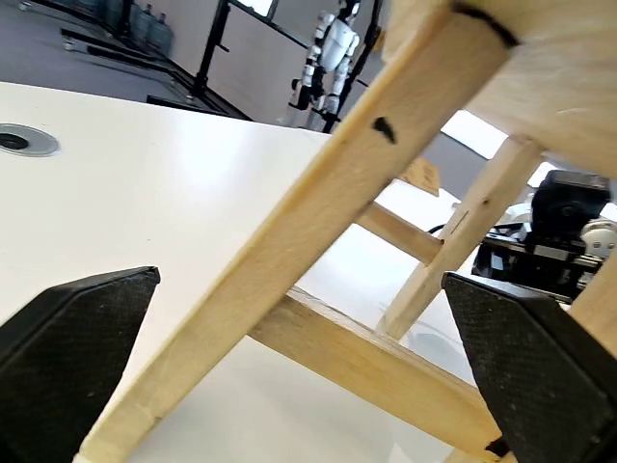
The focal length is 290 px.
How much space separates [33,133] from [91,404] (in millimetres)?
355

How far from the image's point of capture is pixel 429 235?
11.61 inches

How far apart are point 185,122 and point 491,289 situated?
0.553m

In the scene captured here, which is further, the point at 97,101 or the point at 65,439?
the point at 97,101

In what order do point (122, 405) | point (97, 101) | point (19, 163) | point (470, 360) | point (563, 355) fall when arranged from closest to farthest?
point (563, 355) < point (470, 360) < point (122, 405) < point (19, 163) < point (97, 101)

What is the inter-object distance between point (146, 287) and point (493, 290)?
0.323 ft

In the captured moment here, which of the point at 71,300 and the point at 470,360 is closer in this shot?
the point at 71,300

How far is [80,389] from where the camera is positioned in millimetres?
65

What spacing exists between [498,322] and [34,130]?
42.3 cm

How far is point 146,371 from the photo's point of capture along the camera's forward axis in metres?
0.122

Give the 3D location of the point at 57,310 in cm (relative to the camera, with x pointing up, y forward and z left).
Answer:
(-1.2, 6.0, 5.1)

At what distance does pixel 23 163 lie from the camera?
0.260m

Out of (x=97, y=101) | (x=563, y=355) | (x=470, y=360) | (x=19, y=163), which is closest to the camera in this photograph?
(x=563, y=355)

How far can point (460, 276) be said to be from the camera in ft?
0.291

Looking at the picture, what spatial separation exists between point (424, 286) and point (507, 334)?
0.806ft

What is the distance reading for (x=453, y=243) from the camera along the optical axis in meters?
0.285

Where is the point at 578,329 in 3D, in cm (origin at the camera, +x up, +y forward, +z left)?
(-1.6, 6.2, -5.7)

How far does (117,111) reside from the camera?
0.415 m

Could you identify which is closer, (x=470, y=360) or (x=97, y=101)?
(x=470, y=360)

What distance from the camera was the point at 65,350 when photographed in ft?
0.202

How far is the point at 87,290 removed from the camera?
67 mm

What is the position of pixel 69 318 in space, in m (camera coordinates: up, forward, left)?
(-0.014, 0.063, 0.051)
